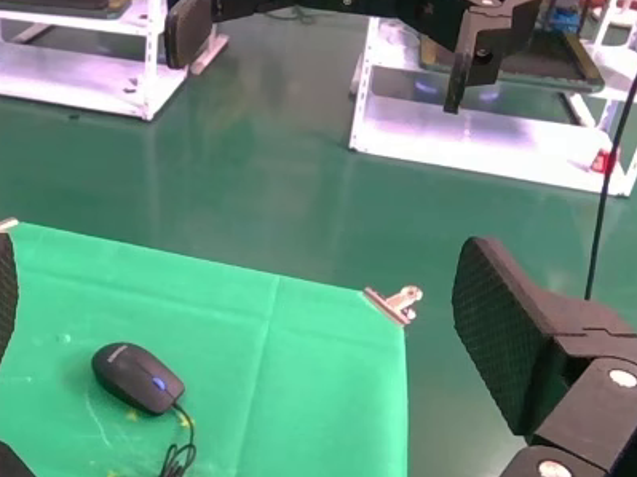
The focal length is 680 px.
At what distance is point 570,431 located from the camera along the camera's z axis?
0.102 metres

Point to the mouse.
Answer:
(136, 378)

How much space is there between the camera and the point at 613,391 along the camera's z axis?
11.2 centimetres

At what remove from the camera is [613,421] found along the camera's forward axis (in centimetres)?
10.5

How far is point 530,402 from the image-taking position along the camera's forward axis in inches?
5.37
